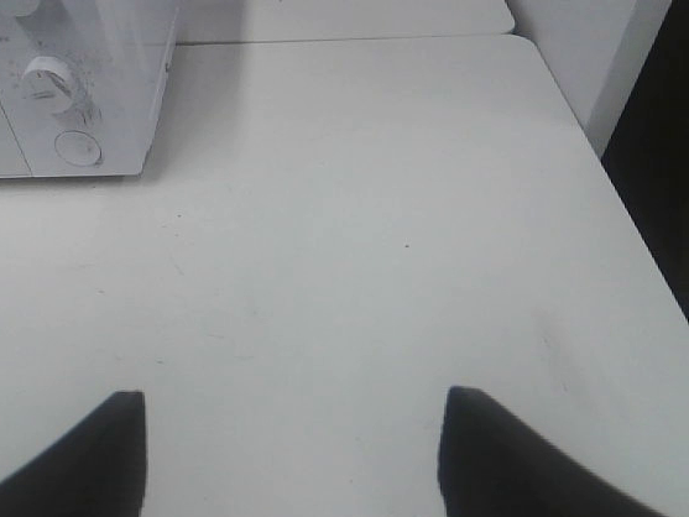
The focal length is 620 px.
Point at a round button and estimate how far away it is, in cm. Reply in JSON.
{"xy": [77, 147], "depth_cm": 50.1}
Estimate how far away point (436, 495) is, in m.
0.355
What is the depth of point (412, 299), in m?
0.449
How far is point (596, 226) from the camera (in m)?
0.497
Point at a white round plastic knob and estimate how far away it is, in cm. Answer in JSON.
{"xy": [52, 87], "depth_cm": 44.1}
